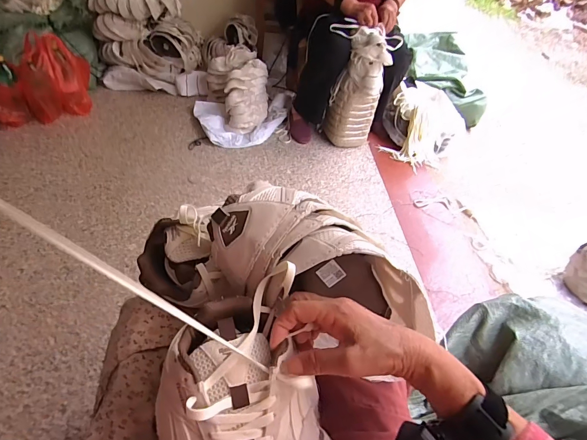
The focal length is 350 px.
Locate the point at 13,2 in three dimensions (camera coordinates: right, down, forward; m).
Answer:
(-1.154, -0.897, 1.433)

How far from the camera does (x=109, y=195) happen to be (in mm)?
1173

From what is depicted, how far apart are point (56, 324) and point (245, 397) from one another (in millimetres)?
779

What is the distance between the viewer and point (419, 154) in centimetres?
153.6

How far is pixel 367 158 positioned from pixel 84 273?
1134 mm

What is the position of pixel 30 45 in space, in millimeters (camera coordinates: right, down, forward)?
(-1001, -665, 1325)

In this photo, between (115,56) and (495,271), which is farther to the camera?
(115,56)

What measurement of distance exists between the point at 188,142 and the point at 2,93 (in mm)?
705

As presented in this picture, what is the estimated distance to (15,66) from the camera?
135.1 cm

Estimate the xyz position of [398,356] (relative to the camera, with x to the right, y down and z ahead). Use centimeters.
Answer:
(9.1, 11.8, 30.0)

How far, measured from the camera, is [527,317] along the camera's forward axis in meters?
0.799

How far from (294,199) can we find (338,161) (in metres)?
1.117

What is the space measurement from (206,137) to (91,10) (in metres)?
0.795

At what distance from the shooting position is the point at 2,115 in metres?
1.328

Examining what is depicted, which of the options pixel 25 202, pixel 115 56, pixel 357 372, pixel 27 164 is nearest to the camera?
pixel 357 372

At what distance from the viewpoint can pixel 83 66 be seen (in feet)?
4.905

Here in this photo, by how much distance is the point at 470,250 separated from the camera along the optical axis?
3.937 ft

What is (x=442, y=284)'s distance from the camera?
109.3cm

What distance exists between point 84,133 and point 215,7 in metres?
1.011

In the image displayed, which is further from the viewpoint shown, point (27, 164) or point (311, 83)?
point (311, 83)

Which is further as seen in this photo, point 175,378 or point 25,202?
point 25,202

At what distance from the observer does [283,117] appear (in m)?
1.611

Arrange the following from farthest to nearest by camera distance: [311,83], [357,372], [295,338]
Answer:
1. [311,83]
2. [295,338]
3. [357,372]
